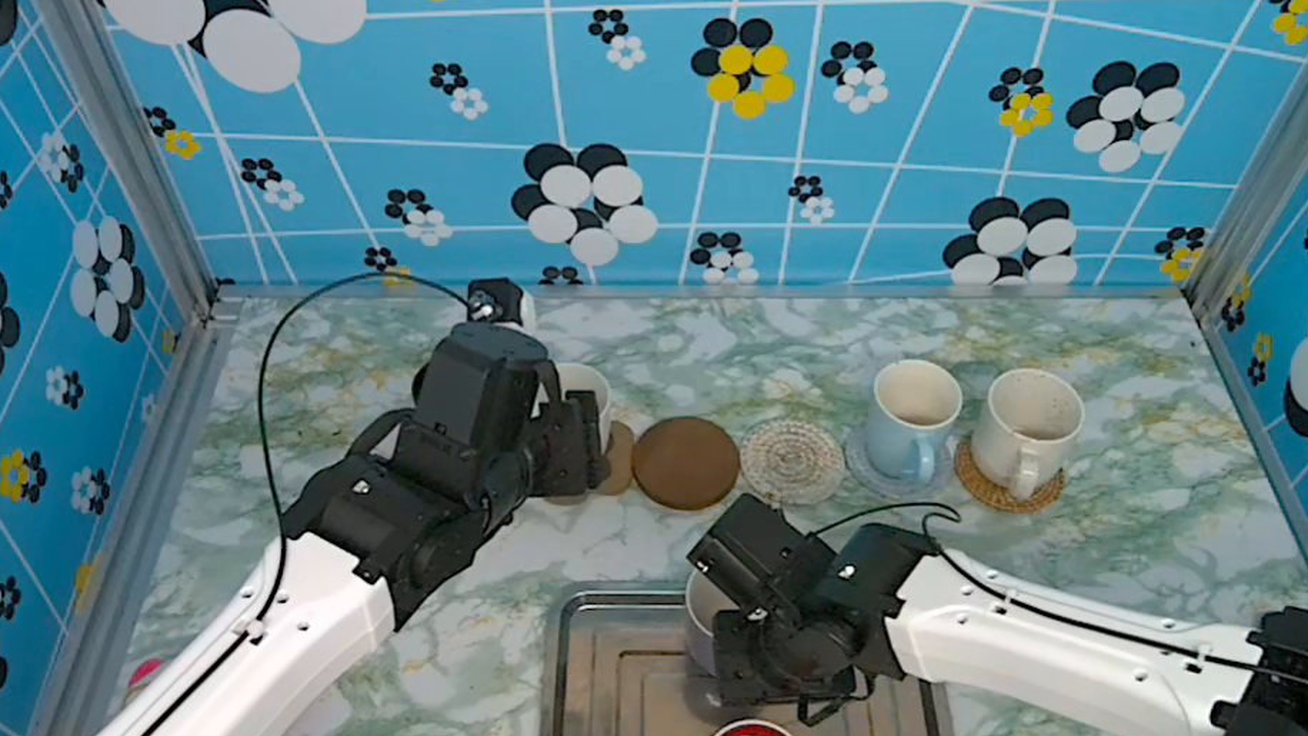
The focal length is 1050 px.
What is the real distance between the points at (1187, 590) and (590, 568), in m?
0.560
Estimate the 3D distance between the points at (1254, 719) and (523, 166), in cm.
88.3
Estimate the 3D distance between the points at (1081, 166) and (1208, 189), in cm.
14.5
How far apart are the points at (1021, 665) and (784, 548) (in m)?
0.174
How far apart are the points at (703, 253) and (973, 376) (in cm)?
33.6
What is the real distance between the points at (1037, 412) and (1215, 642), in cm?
56.8
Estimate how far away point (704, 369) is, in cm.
116.2
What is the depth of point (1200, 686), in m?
0.478
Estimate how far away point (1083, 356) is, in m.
1.163
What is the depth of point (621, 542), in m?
1.022
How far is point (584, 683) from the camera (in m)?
0.930
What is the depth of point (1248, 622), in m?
0.965
